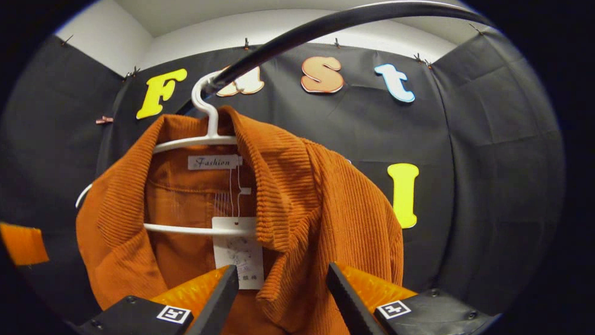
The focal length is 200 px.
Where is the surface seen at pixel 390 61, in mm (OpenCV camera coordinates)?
(552, -695, 860)

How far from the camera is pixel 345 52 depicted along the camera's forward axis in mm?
841

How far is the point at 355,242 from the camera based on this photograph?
6.52 inches

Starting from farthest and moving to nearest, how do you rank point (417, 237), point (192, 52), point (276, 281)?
point (192, 52), point (417, 237), point (276, 281)

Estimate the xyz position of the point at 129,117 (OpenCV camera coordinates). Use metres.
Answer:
(-0.836, -0.311, 0.670)

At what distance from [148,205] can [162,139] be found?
0.082m

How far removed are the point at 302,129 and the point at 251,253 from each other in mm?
618

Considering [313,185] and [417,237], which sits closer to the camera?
[313,185]

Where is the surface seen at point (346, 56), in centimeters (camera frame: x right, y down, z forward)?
(27.0, -65.6, 83.0)

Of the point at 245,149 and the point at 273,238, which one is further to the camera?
the point at 245,149

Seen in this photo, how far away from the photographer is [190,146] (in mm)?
174

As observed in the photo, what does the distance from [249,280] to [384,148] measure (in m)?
0.735

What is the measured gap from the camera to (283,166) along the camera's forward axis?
6.54 inches

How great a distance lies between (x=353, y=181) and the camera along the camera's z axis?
0.181m

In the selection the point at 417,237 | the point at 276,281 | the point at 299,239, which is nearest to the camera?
the point at 276,281

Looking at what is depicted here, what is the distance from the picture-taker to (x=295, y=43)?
0.415 feet

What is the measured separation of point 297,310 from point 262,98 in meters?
0.783

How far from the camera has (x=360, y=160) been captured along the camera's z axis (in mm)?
710

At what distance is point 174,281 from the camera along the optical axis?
0.138 meters

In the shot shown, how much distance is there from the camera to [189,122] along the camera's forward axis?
0.170 metres

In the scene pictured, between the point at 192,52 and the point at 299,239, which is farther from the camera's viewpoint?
the point at 192,52

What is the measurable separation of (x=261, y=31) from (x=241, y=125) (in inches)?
62.89

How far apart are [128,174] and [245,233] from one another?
0.126m
